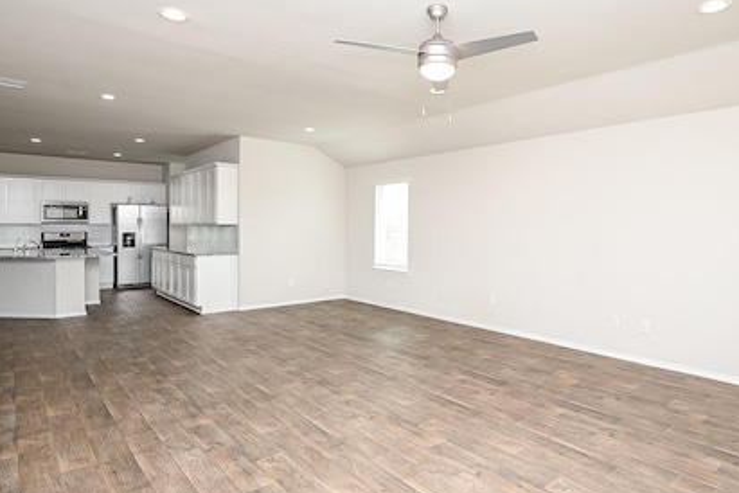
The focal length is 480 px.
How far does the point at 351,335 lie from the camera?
612cm

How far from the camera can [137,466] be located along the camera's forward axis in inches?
117

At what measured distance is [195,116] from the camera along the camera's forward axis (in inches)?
246

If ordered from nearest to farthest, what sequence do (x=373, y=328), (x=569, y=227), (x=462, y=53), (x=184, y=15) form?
1. (x=462, y=53)
2. (x=184, y=15)
3. (x=569, y=227)
4. (x=373, y=328)

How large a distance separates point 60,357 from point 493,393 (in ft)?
14.5

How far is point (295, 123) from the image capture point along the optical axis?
656 cm

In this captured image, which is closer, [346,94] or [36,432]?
[36,432]

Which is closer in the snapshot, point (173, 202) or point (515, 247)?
point (515, 247)

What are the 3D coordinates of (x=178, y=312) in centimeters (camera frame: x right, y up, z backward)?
(-286, -99, -792)

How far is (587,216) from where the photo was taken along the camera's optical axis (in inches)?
200

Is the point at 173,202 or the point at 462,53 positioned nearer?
the point at 462,53

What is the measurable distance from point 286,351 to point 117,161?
7728mm

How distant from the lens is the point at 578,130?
5.08m

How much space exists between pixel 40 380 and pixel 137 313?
3213mm

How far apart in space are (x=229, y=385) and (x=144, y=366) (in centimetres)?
117

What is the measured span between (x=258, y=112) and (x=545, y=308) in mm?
4210

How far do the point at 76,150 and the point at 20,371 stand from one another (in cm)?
590

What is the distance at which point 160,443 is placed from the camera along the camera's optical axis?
10.7 feet

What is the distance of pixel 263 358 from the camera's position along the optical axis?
517 centimetres

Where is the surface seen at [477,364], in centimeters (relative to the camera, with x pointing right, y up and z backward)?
(111, -117, -477)

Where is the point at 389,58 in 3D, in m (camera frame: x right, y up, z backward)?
(0.18, 1.49, -3.74)

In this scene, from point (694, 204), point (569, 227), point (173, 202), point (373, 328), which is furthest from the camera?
point (173, 202)

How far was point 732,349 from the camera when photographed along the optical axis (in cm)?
396
